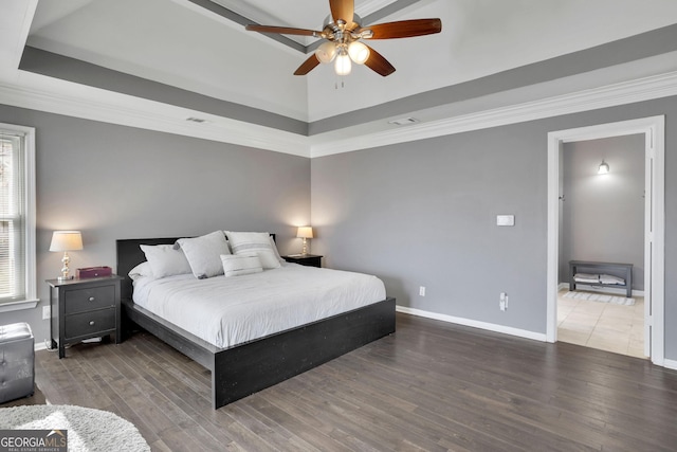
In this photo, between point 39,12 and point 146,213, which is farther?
point 146,213

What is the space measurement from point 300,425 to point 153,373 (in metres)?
1.48

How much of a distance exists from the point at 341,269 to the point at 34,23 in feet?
14.3

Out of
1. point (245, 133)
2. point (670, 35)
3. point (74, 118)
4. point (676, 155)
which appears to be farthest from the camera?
point (245, 133)

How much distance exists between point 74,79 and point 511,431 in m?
4.31

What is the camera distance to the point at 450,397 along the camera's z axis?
8.33 ft

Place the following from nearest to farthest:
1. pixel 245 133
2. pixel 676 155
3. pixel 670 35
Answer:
pixel 670 35, pixel 676 155, pixel 245 133

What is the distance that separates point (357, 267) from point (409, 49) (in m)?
3.04

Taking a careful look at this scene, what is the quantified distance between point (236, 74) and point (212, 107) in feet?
1.61

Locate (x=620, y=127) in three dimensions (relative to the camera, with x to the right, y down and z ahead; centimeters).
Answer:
(263, -92, 326)

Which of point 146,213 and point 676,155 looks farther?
point 146,213

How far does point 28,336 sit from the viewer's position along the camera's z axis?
2465 mm

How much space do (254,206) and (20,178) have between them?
101 inches

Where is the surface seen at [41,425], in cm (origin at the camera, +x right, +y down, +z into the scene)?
(-177, 118, 209)

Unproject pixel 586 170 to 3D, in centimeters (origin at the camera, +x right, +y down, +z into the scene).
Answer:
(439, -97, 620)

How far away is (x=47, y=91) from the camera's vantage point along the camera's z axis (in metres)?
3.29

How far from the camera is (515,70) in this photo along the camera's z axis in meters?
3.21

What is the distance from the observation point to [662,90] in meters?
3.03

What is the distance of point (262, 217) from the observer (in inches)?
208

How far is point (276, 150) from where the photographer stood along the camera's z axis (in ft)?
17.7

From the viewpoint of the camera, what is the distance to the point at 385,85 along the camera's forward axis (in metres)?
4.04

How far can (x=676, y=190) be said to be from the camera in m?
3.02
